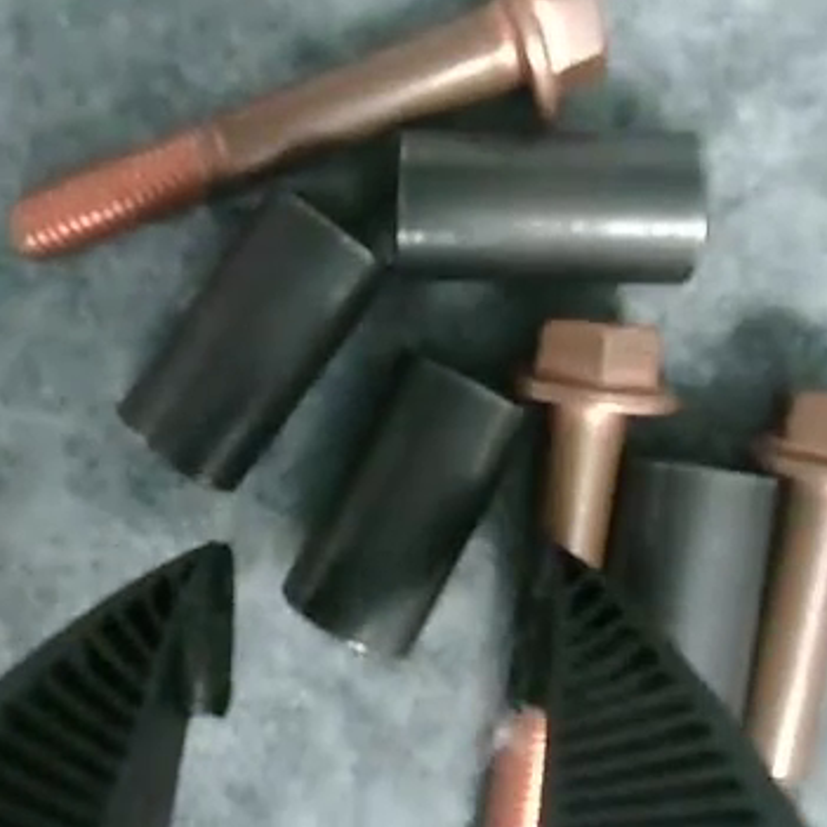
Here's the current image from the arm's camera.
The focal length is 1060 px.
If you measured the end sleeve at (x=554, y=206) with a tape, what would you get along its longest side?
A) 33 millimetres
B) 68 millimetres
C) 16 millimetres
A
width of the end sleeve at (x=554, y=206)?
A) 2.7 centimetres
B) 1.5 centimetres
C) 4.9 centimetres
B
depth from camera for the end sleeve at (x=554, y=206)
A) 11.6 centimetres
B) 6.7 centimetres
A
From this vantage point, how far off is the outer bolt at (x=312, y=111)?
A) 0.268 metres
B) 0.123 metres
B
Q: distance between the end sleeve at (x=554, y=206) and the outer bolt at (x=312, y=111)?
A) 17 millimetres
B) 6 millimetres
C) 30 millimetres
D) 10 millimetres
C
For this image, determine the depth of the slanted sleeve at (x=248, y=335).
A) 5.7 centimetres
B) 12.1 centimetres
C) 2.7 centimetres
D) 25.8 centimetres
B
